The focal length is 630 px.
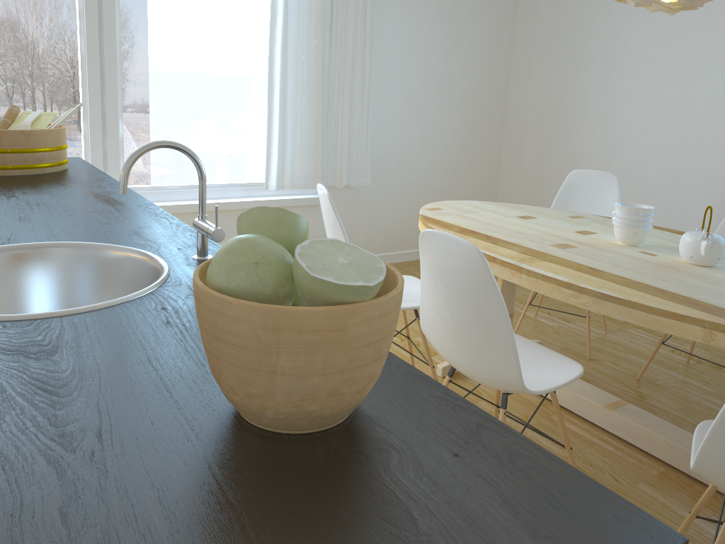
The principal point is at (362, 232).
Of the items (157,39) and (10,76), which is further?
(157,39)

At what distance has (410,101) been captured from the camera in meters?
4.50

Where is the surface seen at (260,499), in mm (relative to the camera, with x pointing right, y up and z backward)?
(-80, -211, -496)

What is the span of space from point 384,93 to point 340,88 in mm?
420

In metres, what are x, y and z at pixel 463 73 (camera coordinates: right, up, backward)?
(0.76, 1.20, -4.72)

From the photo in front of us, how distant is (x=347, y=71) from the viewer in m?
4.06

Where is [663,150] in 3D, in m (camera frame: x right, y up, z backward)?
(1.92, 0.52, -4.00)

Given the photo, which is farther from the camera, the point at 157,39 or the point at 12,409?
the point at 157,39

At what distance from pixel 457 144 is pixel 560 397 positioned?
8.48 feet

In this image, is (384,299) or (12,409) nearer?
(384,299)

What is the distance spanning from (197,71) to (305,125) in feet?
2.36

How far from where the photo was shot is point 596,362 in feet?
10.3

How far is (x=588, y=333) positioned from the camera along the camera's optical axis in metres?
3.19

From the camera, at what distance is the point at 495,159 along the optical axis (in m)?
5.11

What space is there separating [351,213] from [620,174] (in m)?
1.86

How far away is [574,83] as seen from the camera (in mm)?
4506

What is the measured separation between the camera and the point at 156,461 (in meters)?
0.54

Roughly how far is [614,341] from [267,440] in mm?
3249

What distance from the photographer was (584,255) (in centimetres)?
228

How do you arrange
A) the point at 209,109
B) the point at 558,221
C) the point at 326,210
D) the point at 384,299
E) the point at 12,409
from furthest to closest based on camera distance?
1. the point at 209,109
2. the point at 558,221
3. the point at 326,210
4. the point at 12,409
5. the point at 384,299

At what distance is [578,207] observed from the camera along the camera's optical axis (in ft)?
11.6

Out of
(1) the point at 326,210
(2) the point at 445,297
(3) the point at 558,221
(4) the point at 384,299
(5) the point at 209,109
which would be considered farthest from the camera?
(5) the point at 209,109

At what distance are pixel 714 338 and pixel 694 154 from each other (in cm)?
255
